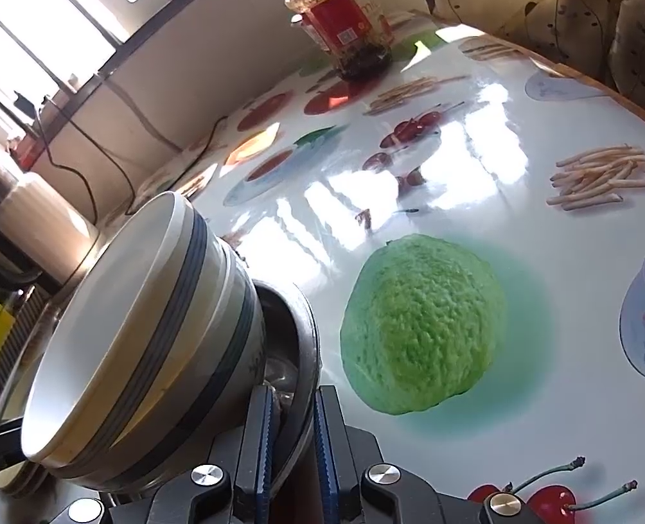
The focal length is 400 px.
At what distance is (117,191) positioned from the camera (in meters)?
0.706

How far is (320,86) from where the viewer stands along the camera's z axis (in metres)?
0.453

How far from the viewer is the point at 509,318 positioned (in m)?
0.136

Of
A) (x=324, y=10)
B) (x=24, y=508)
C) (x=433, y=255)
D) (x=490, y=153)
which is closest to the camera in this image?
(x=433, y=255)

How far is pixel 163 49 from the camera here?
0.564 meters

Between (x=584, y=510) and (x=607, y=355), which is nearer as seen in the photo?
(x=584, y=510)

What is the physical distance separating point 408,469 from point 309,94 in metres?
0.431

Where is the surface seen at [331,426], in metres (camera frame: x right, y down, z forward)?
(0.003, 0.042, 0.095)

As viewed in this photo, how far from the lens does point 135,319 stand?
85 millimetres

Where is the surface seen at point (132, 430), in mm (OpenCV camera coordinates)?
(-47, 42, 84)

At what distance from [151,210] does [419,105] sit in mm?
219

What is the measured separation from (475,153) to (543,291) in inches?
4.00

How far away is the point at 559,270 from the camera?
0.135 meters

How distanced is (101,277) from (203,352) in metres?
0.103

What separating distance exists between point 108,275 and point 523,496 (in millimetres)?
189

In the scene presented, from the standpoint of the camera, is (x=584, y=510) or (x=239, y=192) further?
(x=239, y=192)

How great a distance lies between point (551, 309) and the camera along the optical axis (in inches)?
5.01

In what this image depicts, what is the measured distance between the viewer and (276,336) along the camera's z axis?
0.147m

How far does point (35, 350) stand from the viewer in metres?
0.452

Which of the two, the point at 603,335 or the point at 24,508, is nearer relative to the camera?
the point at 603,335

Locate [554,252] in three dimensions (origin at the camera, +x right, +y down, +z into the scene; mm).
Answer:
(94, -6, 141)

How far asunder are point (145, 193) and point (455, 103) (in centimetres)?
52.2

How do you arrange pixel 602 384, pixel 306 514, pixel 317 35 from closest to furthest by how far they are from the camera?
1. pixel 602 384
2. pixel 306 514
3. pixel 317 35
